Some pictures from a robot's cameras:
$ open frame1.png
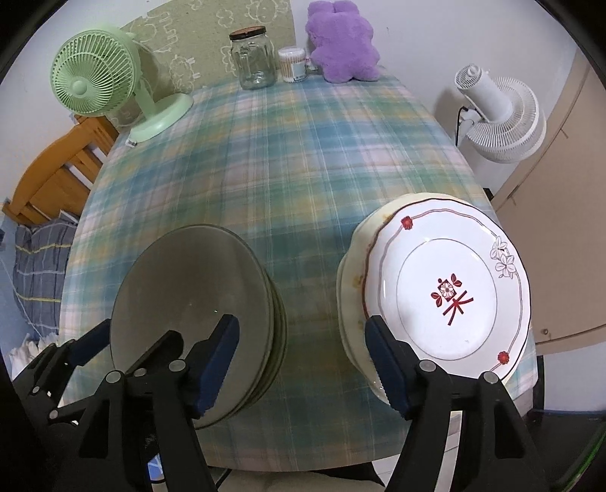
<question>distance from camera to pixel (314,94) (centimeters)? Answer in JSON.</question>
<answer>{"answer_cm": 36.2}</answer>
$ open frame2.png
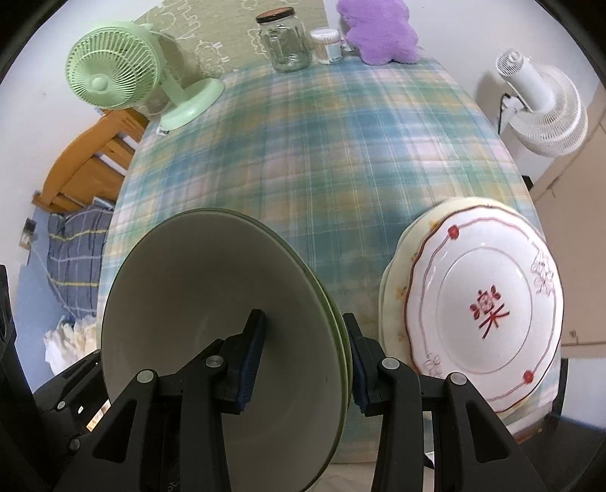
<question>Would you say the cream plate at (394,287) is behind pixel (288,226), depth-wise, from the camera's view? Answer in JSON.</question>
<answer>{"answer": false}</answer>
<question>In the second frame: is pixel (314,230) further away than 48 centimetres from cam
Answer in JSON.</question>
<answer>{"answer": false}</answer>
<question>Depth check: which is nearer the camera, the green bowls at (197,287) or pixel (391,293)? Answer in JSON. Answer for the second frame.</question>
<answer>{"answer": "green bowls at (197,287)"}</answer>
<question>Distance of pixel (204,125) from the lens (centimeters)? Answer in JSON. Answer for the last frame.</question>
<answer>{"answer_cm": 36.3}</answer>
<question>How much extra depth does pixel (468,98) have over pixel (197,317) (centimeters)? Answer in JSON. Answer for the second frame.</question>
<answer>{"answer_cm": 12.5}</answer>
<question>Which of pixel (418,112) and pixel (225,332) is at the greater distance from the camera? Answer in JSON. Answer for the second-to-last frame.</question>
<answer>{"answer": "pixel (418,112)"}</answer>
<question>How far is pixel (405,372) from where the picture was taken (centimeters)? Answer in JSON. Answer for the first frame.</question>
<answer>{"answer_cm": 7.1}</answer>
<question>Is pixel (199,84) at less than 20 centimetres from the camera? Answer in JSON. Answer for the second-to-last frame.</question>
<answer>{"answer": false}</answer>
